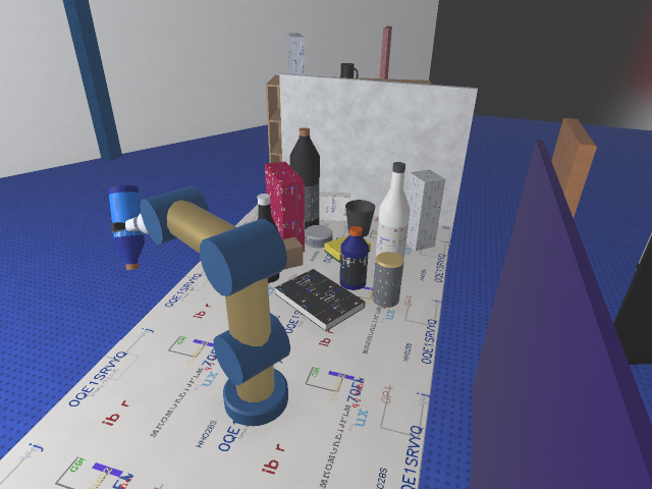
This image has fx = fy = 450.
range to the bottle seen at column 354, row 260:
43.4 inches.
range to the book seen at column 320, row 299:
42.6 inches.
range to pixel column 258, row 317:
27.9 inches.
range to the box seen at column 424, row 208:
49.3 inches.
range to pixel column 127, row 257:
42.4 inches.
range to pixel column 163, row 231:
32.3 inches.
